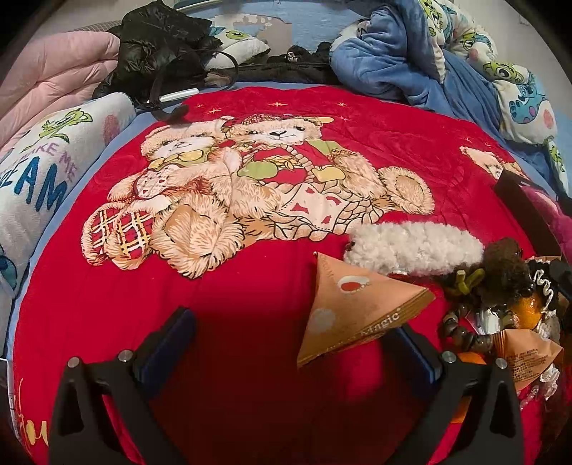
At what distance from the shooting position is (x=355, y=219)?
0.507 ft

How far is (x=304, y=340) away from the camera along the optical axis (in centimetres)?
8.6

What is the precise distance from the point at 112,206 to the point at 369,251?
21.6cm

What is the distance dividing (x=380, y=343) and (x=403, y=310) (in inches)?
1.41

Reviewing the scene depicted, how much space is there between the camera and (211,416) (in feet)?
0.234

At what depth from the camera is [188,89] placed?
0.502m

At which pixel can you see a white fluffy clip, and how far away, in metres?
(411,247), 0.104 metres

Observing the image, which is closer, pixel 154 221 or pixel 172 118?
pixel 154 221

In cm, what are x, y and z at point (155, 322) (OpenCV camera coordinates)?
(-7.0, 4.2, 9.7)

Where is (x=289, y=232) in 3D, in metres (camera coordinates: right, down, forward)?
(0.002, -0.008, 0.141)

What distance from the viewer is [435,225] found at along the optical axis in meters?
0.109

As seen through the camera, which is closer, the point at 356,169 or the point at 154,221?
the point at 154,221

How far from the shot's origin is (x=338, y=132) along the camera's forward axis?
0.277 m

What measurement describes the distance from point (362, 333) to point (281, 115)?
334 millimetres

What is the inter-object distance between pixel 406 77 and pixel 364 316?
766 millimetres

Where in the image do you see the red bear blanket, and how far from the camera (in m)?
(250,285), 0.116 m

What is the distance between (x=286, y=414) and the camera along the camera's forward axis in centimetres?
7.6

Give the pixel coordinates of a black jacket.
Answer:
(157, 47)

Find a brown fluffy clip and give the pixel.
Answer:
[503, 265]

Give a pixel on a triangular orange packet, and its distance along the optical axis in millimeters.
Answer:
[358, 307], 79 millimeters

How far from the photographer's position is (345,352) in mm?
95

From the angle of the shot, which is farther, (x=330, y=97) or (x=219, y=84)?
(x=219, y=84)
